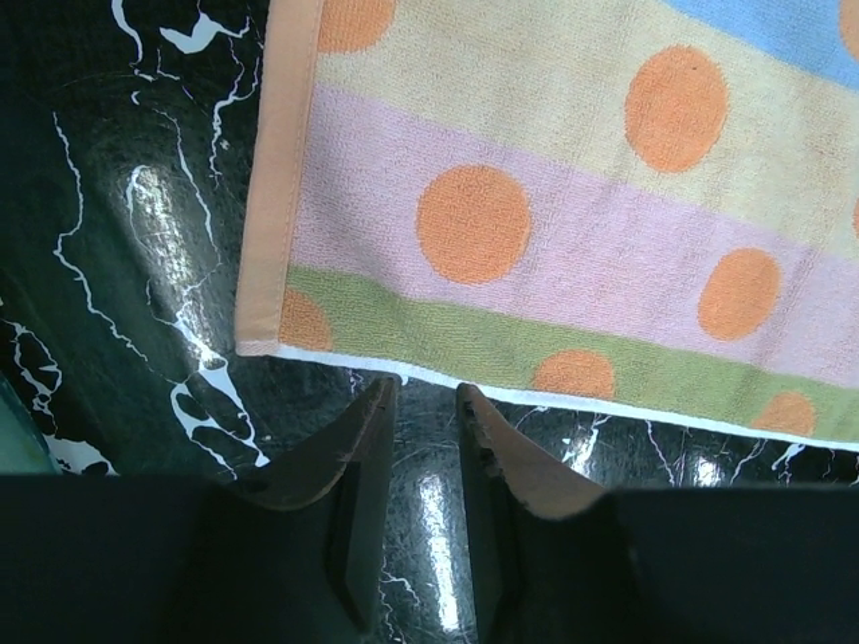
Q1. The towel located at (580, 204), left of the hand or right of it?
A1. right

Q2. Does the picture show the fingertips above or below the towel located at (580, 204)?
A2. below

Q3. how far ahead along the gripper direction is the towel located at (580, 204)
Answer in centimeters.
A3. 8.5 cm

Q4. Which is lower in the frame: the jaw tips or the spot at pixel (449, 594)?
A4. the spot at pixel (449, 594)

